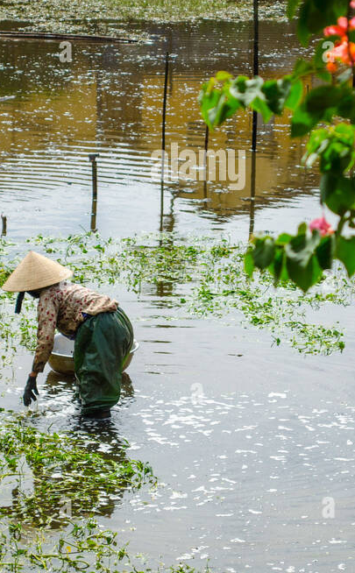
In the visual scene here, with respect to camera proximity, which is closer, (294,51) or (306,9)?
(306,9)

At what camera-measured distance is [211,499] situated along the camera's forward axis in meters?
6.95

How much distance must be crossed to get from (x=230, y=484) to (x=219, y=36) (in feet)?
54.4

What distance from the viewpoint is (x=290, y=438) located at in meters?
7.73

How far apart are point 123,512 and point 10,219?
5801 millimetres

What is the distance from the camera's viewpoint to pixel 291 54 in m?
21.4

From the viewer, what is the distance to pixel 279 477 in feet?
23.7

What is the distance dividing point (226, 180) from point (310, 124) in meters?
11.3

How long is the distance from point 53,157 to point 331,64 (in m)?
11.9

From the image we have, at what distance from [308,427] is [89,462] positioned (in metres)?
1.44

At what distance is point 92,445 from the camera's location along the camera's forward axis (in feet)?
24.8

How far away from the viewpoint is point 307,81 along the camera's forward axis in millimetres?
17191

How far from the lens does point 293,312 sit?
32.4ft

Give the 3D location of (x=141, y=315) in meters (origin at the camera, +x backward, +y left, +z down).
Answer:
(-9.66, 0.27, 0.22)

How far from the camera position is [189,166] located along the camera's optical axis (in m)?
14.4

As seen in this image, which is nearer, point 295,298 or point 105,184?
point 295,298

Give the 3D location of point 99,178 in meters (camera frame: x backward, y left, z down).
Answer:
(-13.65, 0.84, -1.17)

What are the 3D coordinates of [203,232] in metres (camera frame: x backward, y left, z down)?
(-11.91, -0.25, -0.51)

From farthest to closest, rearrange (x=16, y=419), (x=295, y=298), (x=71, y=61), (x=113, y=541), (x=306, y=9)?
(x=71, y=61) > (x=295, y=298) > (x=16, y=419) > (x=113, y=541) > (x=306, y=9)

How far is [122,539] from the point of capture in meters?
6.53

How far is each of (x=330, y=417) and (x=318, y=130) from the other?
5.47m

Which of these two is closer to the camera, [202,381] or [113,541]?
[113,541]

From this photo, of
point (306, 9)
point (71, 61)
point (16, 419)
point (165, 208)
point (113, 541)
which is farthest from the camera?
point (71, 61)
